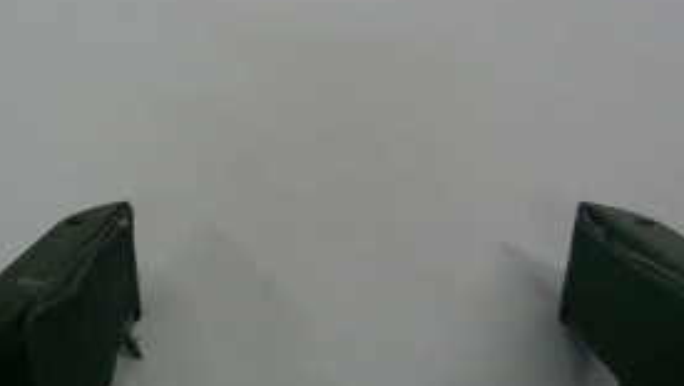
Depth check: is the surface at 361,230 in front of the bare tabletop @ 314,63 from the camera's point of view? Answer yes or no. Yes.
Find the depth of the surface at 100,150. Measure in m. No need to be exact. The depth is 0.12 m.
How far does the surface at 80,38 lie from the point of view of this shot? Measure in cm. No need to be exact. 13 cm from the camera.
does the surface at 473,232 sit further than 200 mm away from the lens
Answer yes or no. No.
